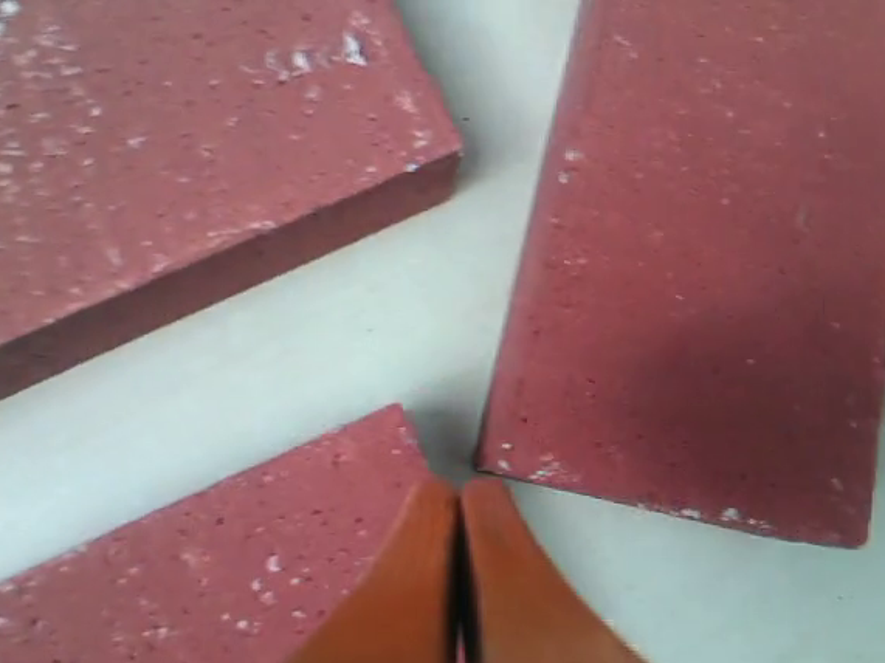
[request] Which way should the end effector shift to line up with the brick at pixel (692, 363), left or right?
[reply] Right.
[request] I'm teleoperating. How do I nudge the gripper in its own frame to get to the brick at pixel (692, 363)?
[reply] 0.075 metres right, 0.021 metres down, 0.123 metres forward.
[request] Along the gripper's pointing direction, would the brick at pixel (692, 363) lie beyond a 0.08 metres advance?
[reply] Yes.
